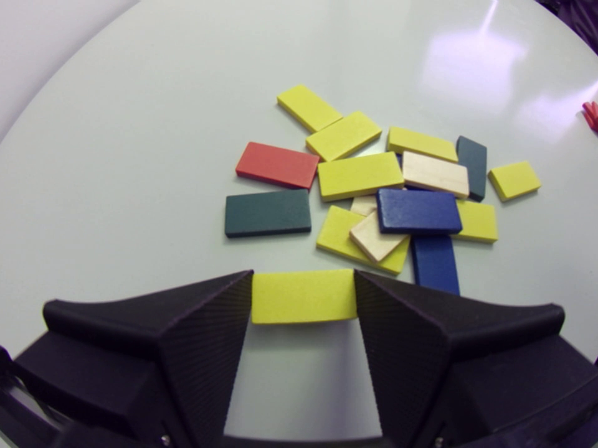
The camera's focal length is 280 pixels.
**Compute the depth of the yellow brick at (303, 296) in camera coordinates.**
Roughly 13.9 cm.

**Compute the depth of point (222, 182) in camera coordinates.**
Roughly 15.0 cm.

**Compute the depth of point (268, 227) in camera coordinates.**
Roughly 13.4 cm.

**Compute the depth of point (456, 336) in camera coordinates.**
Roughly 5.0 cm.

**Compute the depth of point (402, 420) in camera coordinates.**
Roughly 6.9 cm.

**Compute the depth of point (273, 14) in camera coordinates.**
Roughly 23.4 cm.

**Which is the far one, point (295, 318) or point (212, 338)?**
Point (295, 318), I'd say.

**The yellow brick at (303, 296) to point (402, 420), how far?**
Around 8.1 cm.

